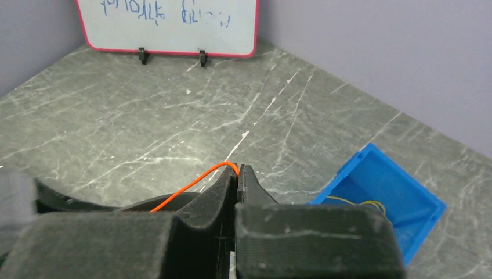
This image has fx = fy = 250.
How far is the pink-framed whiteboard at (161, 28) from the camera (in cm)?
60.3
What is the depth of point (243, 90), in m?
0.62
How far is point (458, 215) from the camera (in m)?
0.51
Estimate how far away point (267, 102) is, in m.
0.61
